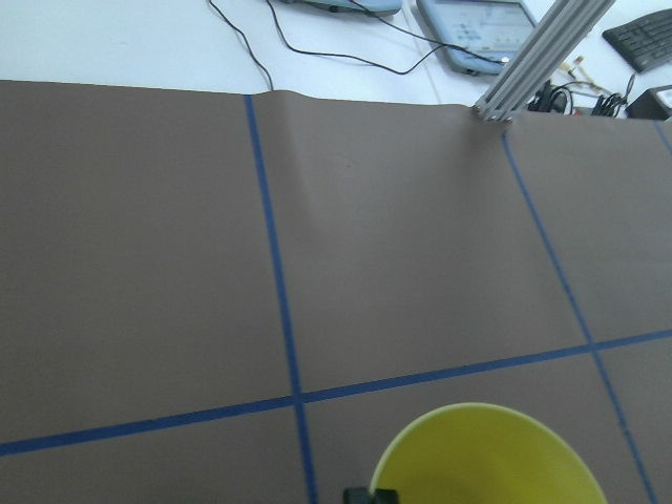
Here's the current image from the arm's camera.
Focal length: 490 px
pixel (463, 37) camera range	1005 mm
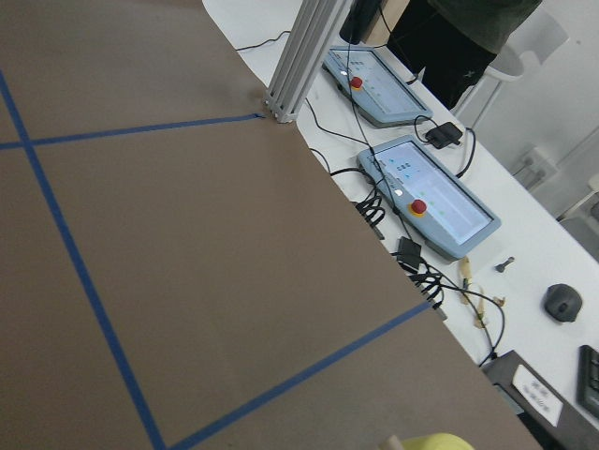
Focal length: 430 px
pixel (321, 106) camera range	1025 mm
